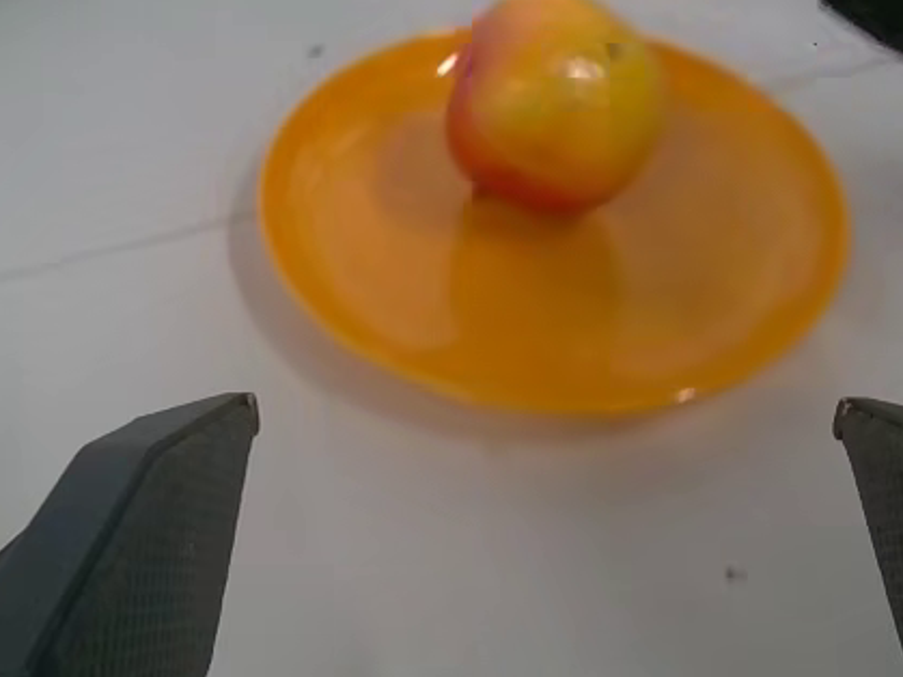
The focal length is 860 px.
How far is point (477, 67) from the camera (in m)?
0.272
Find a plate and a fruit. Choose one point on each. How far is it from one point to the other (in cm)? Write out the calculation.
Plate: at (731, 300), depth ~ 27.4 cm
Fruit: at (554, 93), depth ~ 26.0 cm
Gap in the image plane ~ 8.5 cm
Depth gap = 27.4 - 26.0 = 1.4 cm
Straight-line distance = sqrt(gap in the image plane**2 + depth gap**2) = sqrt(8.5**2 + 1.4**2) = 8.6 cm
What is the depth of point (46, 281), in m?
0.282
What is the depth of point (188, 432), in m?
0.083
